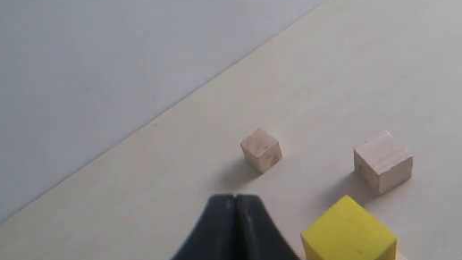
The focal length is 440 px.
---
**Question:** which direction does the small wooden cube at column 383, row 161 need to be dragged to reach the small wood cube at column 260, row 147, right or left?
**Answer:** left

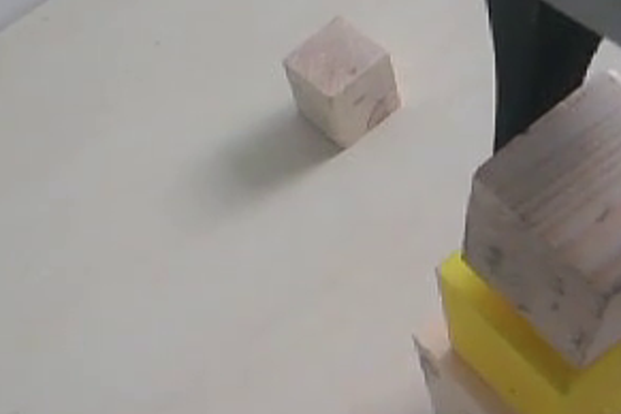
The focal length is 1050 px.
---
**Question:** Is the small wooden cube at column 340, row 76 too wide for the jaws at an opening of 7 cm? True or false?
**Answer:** false

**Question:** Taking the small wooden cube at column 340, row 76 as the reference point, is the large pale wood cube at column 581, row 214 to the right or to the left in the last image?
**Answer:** right

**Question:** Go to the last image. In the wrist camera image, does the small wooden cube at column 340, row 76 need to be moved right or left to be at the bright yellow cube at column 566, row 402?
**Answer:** right

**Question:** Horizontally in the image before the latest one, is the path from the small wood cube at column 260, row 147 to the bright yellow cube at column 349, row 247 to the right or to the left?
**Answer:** right

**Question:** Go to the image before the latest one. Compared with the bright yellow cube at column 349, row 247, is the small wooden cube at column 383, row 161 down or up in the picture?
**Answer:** up

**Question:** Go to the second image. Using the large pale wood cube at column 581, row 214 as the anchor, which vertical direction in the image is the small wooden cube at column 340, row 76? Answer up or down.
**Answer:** up

